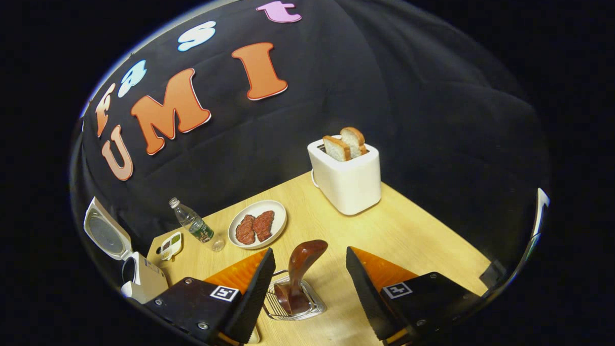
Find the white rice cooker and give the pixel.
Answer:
[141,277]

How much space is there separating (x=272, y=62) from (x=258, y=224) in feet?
2.30

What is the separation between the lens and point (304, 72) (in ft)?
1.90

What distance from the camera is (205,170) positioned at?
63.4cm

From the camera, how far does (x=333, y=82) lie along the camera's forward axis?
0.62 meters

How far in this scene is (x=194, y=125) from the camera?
534 mm

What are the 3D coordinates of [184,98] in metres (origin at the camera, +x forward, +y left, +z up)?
(0.456, 0.496, 0.350)

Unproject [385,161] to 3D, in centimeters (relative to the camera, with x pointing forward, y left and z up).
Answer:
(82.5, -42.3, 7.7)

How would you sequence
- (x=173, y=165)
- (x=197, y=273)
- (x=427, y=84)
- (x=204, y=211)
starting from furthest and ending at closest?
(x=204, y=211) → (x=173, y=165) → (x=427, y=84) → (x=197, y=273)

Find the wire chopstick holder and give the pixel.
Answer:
(294, 300)

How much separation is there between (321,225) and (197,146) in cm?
60.1

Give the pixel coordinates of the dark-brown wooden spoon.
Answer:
(299,270)

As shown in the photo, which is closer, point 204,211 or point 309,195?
point 309,195

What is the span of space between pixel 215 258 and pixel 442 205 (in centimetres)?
97.7

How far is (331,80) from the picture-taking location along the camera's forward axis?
619mm

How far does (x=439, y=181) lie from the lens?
574 mm

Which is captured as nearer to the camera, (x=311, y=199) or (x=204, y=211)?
(x=311, y=199)

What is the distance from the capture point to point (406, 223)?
329mm

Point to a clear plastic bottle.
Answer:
(194, 226)

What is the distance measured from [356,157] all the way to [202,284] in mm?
388

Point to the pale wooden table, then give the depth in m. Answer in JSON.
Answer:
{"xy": [412, 237], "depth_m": 0.288}

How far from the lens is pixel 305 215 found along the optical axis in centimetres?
47.4
